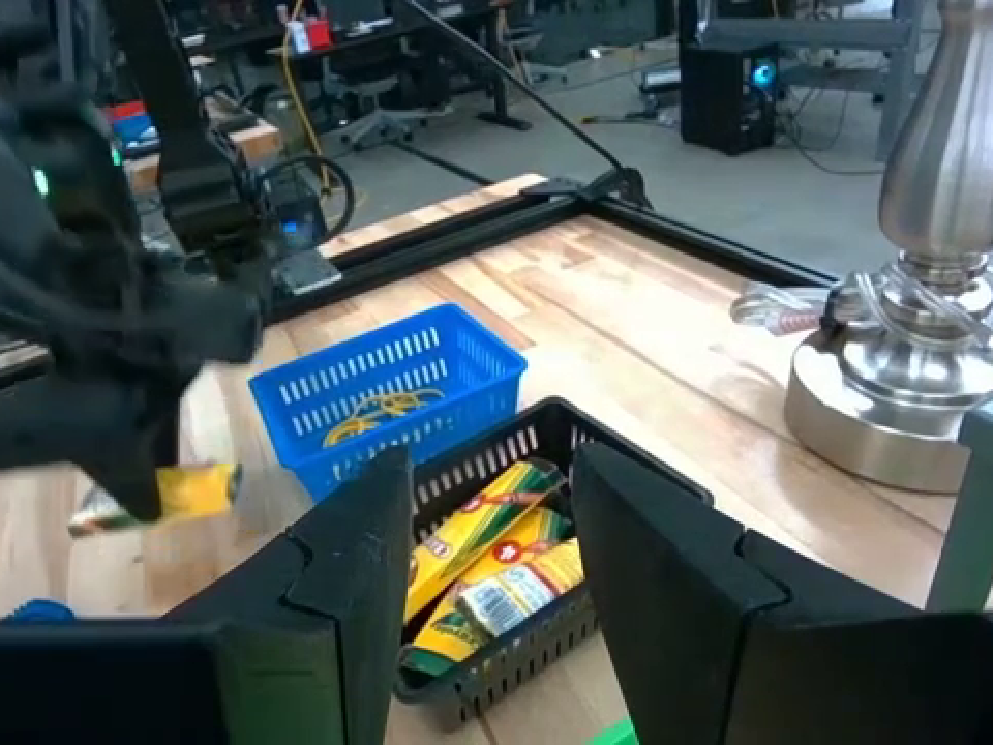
I need to move sideways to line up with the black tray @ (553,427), and the move is 2.0 inches to the right.
Lining my fingers up with the yellow packet @ (530,479) takes a sideways move of 1.3 inches to the right.
The remaining forward travel before the fingers are even with the black tray is 9.3 inches.
The depth of the yellow packet @ (530,479) is 13.2 inches.
